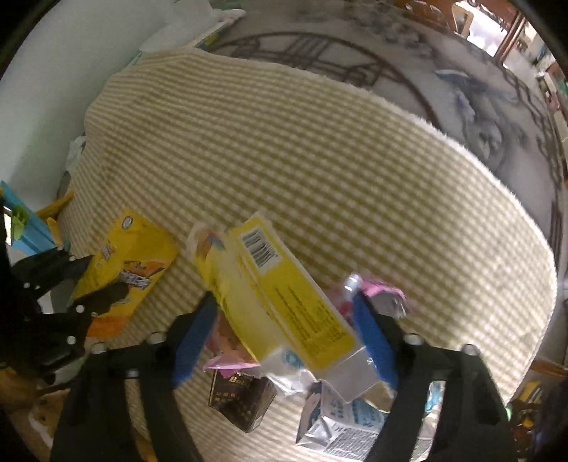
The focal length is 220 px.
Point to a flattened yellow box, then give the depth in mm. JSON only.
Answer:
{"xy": [280, 284], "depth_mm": 109}

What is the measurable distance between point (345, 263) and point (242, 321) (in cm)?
9.3

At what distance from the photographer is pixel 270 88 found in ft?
0.64

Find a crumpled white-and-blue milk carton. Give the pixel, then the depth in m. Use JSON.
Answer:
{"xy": [340, 423], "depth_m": 0.097}

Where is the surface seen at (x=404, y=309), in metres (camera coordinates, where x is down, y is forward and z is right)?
(0.054, 0.144, 0.093)

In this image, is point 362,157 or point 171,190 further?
point 171,190

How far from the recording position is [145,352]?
0.06 meters

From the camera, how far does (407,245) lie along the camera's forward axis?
15.3cm

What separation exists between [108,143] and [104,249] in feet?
0.64

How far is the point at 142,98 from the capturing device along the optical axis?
0.21 m

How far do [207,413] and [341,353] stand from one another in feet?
0.61

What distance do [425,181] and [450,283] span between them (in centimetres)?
9.0

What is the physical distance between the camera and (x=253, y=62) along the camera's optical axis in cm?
20.8

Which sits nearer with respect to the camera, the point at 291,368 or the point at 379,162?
the point at 291,368

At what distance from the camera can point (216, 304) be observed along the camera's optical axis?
0.345 ft

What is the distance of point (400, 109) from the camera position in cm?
16.7

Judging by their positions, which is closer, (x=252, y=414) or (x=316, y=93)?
(x=252, y=414)

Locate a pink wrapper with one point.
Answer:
(383,295)

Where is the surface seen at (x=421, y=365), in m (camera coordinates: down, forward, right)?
(0.044, 0.055, 0.048)

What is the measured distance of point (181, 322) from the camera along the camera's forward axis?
8.1 cm

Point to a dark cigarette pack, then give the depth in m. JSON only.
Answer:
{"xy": [241, 401], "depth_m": 0.141}
